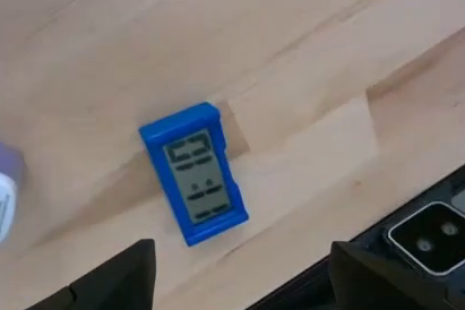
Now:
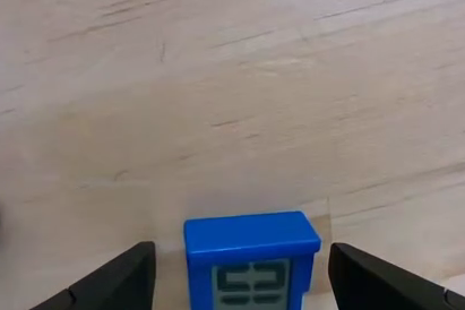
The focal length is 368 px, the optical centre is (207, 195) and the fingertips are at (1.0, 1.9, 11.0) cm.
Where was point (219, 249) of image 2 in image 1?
[163, 132]
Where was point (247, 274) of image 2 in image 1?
[185, 147]
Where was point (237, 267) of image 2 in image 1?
[177, 144]
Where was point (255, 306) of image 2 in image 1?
[198, 167]
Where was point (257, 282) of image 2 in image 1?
[193, 151]
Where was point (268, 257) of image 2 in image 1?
[193, 131]
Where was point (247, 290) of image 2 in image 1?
[189, 158]
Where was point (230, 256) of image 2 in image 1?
[170, 135]
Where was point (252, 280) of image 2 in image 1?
[190, 150]
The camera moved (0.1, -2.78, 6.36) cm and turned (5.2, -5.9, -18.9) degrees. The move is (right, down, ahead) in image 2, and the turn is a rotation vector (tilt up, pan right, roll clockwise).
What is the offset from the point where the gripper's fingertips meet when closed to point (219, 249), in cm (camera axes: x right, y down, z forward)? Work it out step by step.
Match in image 1: (163, 132)
Lens distortion: small
Corrected for the turn = (163, 132) rotated by (-5.2, 5.9, 18.9) degrees = (218, 161)
Shift in y = 161 - 249 = -88 px
Pixels from centre = 161 - 195 = -34 px
Depth = (focal length * move down - pixels from centre * move ahead) / shift = (368 * (-2.78) - (-34) * 6.36) / (-88) = (-1023.04 - (-216.24)) / (-88) = -806.8 / (-88) = 9.2 cm
Right of the camera = (x - centre x) * depth / focal length = (219 - 207) * 9.2 / 368 = 0.3 cm
Down from the camera = (y - centre y) * depth / focal length = (249 - 195) * 9.2 / 368 = 1.3 cm
Offset = (right, down, depth) - fingertips = (0.3, 1.3, 9.2) - (1.0, 1.9, 11.0) = (-0.7, -0.6, -1.8) cm
Between the fingers? maybe
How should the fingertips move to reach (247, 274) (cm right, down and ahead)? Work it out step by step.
Match in image 1: (185, 147)
Lens distortion: small
Corrected for the turn = (185, 147) rotated by (-5.2, 5.9, 18.9) degrees = (233, 182)
Shift in y = 182 - 274 = -92 px
Pixels from centre = 182 - 195 = -13 px
Depth = (focal length * move down - pixels from centre * move ahead) / shift = (368 * (-2.78) - (-13) * 6.36) / (-92) = (-1023.04 - (-82.68)) / (-92) = -940.36 / (-92) = 10.2 cm
Right of the camera = (x - centre x) * depth / focal length = (247 - 207) * 10.2 / 368 = 1.1 cm
Down from the camera = (y - centre y) * depth / focal length = (274 - 195) * 10.2 / 368 = 2.2 cm
Offset = (right, down, depth) - fingertips = (1.1, 2.2, 10.2) - (1.0, 1.9, 11.0) = (0.1, 0.3, -0.8) cm
Between the fingers? yes
